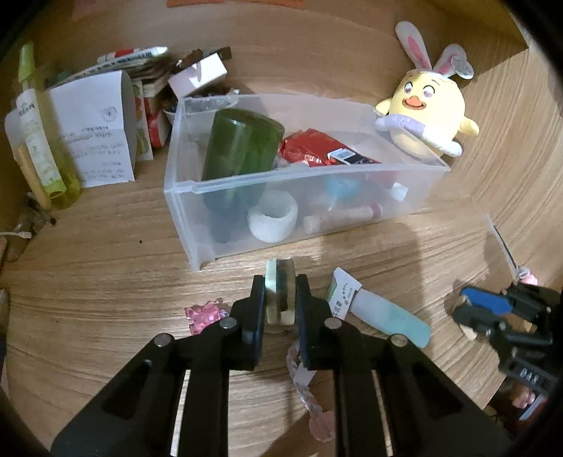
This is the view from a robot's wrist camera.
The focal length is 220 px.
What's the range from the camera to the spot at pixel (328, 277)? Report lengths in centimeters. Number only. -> 16.2
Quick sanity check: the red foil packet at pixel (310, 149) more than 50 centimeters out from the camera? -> No
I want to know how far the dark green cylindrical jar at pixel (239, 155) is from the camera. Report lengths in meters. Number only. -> 0.106
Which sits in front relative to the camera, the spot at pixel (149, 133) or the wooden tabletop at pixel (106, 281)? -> wooden tabletop at pixel (106, 281)
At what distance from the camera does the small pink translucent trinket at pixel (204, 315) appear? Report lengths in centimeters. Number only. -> 12.9
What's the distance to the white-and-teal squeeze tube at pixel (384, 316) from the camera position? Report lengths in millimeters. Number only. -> 129
